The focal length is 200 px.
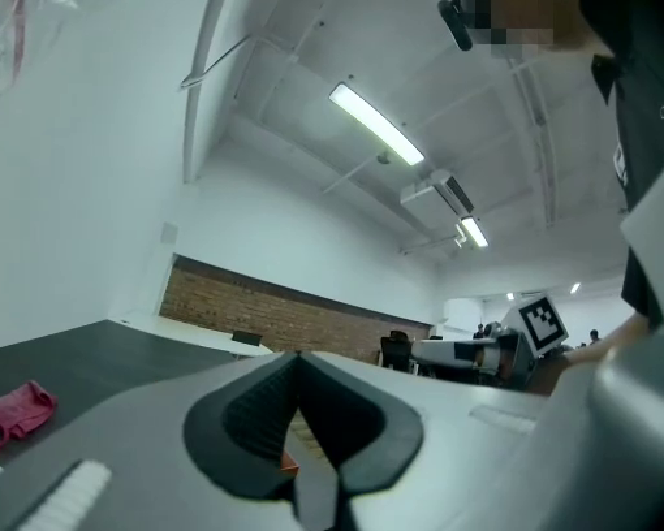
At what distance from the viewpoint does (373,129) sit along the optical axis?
1.579 m

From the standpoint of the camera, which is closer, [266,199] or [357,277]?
[266,199]

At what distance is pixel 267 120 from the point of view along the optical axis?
1879 mm

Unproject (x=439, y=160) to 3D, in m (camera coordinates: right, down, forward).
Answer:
(1.480, -1.364, 2.369)

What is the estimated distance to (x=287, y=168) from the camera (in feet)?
8.011

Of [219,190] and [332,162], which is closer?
[219,190]

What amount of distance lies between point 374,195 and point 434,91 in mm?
1575

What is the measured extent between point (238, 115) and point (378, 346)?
150.13 inches

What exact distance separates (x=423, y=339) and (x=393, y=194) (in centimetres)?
312.2

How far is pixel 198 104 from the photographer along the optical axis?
31.24 inches

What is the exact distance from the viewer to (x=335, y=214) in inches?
112.33

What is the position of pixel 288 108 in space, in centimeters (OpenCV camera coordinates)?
(-41.1, -171.1, 175.5)

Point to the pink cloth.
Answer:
(18, 408)

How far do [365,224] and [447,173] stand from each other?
1.496m

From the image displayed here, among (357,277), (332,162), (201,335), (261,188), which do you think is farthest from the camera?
(357,277)

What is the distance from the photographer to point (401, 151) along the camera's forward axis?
1.775 meters

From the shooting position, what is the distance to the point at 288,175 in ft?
8.010

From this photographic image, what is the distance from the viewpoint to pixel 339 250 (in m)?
2.788
